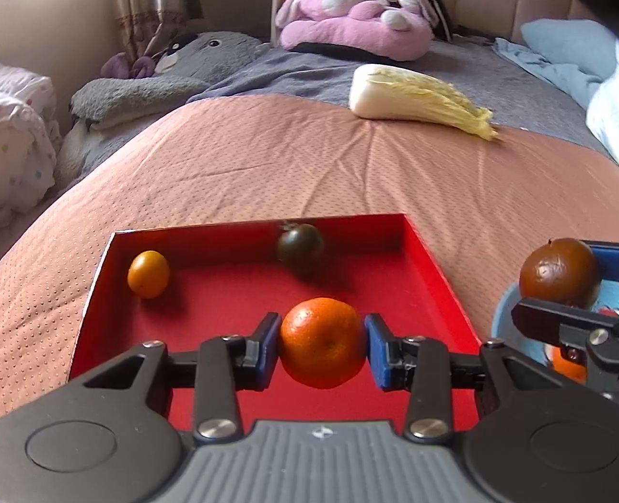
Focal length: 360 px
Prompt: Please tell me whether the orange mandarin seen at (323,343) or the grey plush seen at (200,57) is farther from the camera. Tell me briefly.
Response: The grey plush, by depth.

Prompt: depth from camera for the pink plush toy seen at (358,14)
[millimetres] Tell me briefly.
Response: Depth: 712 mm.

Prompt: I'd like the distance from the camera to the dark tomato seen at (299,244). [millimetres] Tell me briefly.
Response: 257 mm or so.

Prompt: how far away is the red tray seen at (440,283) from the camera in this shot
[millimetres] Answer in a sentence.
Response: It's roughly 239 mm from the lens.

